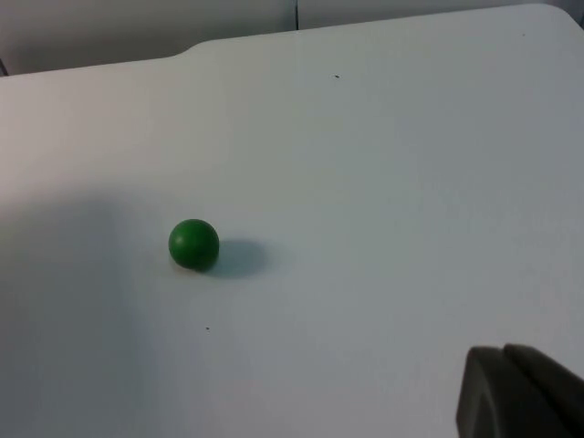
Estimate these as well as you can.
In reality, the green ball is 4.0 cm wide.
